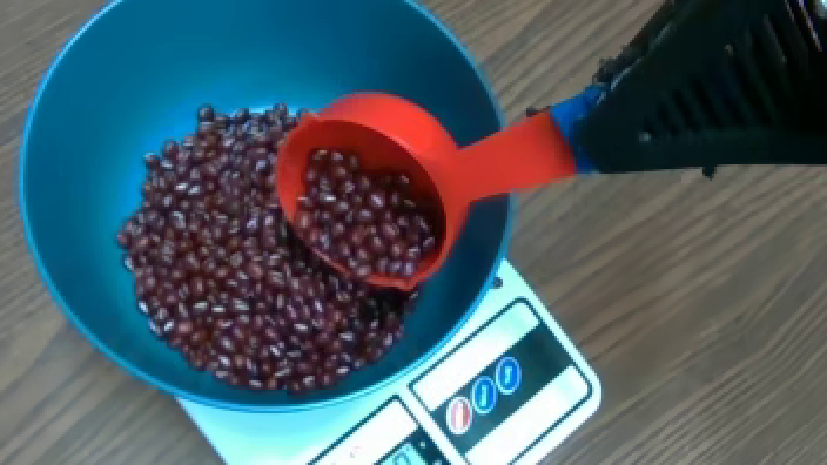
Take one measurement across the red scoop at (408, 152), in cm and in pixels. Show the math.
Real span ~ 4.8 cm
Opposite edges: (367, 94), (462, 228)
Span in pixels = sqrt((462 - 367)**2 + (228 - 94)**2) = 164 px
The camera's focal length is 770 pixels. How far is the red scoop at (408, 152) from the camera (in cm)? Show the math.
Depth = focal length * real span / span in pixels = 770 * 4.8 / 164 = 22.5 cm
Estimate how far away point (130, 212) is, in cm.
30.8
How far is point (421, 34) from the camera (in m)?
0.286
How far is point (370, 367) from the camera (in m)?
0.291
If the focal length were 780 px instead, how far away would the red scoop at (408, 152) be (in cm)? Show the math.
Depth = focal length * real span / span in pixels = 780 * 4.8 / 164 = 22.8 cm
